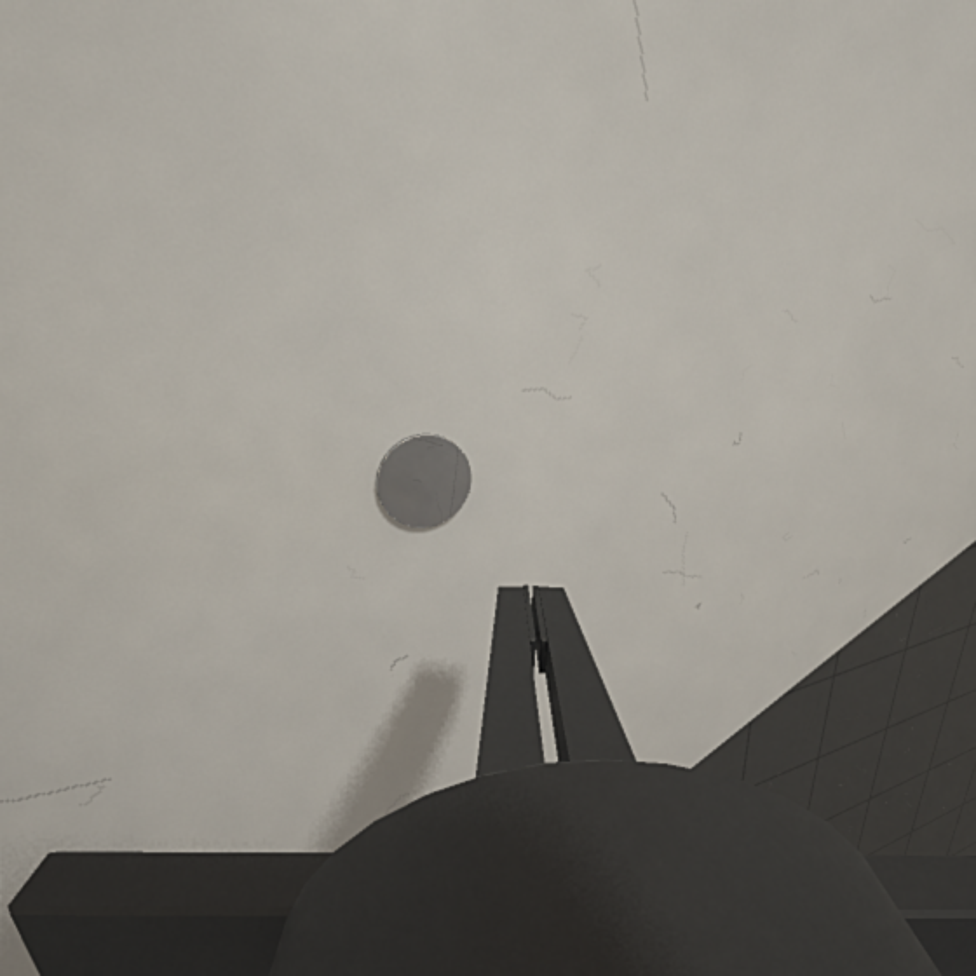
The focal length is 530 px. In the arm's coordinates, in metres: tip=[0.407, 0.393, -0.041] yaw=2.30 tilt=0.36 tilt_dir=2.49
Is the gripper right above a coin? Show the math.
Coin: pixel (424, 480)
Spot straight below the gripper: (472, 536)
Offset right in the image ≈ -0.014 m
Offset up in the image ≈ 0.018 m
Image right, in the arm's axes = (cos(yaw), sin(yaw)) = (cos(2.30), sin(2.30)) = (-0.666, 0.746)
Image up, in the arm's axes = (-sin(yaw), cos(yaw)) = (-0.746, -0.666)
Move = offset right × image right + offset up × image up = -0.014 × (-0.666, 0.746) + 0.018 × (-0.746, -0.666) = (-0.004, -0.022) m
Goal = tip + move = (0.407, 0.393) + (-0.004, -0.022) = (0.403, 0.371) m
Length of the move = √((-0.004)² + (-0.022)²) = 0.022 m
Lined up (within 0.02 m)? 0.022 ≥ 0.02, so no
